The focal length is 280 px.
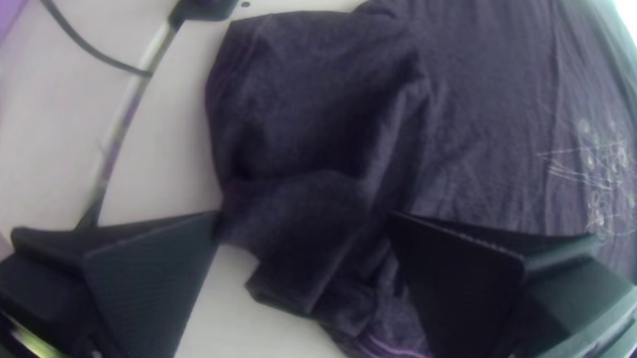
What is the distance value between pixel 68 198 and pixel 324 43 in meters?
0.210

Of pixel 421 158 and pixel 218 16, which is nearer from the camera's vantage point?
pixel 421 158

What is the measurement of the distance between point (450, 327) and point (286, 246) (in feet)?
0.248

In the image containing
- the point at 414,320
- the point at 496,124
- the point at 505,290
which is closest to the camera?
the point at 505,290

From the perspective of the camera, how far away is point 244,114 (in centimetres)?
14.4

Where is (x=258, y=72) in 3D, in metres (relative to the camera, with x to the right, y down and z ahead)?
(-0.034, -0.059, 0.149)

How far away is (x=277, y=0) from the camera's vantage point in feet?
0.596

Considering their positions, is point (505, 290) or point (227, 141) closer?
point (505, 290)

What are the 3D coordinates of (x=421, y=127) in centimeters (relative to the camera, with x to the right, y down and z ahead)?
(5.9, -2.8, 15.4)

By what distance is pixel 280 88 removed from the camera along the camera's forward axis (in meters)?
0.151

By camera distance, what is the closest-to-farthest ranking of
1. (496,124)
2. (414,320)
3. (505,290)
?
(505,290) < (414,320) < (496,124)

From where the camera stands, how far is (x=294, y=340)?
132mm

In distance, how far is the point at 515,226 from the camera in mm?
147

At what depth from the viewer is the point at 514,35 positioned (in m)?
0.184

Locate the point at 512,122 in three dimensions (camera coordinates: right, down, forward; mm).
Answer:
(139, -36, 164)

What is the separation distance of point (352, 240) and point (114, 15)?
28.0cm

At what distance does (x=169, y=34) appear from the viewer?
17.8 centimetres

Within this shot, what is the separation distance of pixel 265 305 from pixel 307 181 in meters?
0.071

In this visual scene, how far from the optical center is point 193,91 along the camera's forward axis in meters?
0.162

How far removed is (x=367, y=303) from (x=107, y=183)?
17.1cm

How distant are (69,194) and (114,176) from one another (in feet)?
0.164

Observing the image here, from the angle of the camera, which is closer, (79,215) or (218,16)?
(79,215)

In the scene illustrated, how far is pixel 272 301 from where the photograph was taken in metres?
0.128
